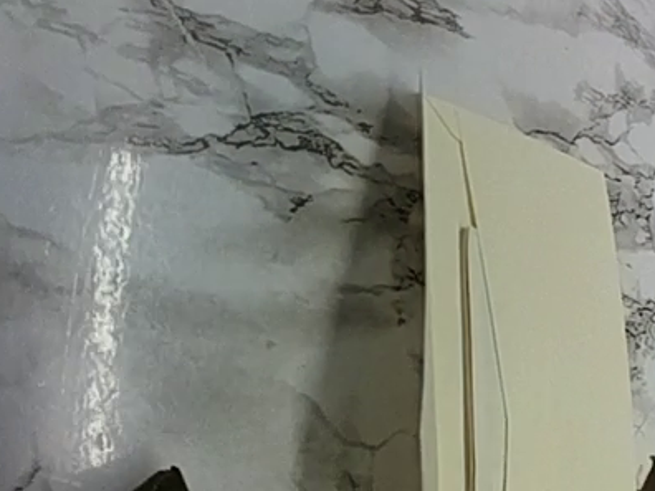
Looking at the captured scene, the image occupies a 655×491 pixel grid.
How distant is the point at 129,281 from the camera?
4.82 inches

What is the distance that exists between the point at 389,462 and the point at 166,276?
7.6 centimetres

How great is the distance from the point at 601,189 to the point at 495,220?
0.078 metres

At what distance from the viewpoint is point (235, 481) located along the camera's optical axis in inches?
4.80

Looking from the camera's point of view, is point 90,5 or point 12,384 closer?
point 12,384

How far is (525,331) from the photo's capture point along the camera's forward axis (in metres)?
0.168

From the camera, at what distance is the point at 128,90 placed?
13.3 cm

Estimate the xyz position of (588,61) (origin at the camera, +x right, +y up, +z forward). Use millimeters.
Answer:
(136, 98, 262)

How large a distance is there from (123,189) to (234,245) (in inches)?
1.21

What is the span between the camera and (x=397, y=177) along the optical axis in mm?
170

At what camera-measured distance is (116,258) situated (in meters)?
0.122

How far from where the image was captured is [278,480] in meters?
0.127

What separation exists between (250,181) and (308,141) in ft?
0.076

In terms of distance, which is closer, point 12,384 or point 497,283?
point 12,384

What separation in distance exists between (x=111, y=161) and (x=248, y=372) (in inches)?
2.36

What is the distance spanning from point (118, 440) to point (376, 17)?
0.156 m

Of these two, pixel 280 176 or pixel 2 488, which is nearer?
pixel 2 488

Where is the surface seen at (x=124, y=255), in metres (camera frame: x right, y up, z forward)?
(-0.047, -0.003, 0.123)

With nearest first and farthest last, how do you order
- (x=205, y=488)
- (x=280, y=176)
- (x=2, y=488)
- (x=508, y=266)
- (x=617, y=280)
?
(x=2, y=488) → (x=205, y=488) → (x=280, y=176) → (x=508, y=266) → (x=617, y=280)

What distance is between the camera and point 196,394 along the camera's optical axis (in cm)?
12.3

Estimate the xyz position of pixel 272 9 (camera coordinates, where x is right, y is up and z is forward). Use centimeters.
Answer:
(-1.9, 7.2, 16.2)

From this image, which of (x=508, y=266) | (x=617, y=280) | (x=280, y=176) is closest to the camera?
(x=280, y=176)

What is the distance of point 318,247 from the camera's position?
0.493 feet
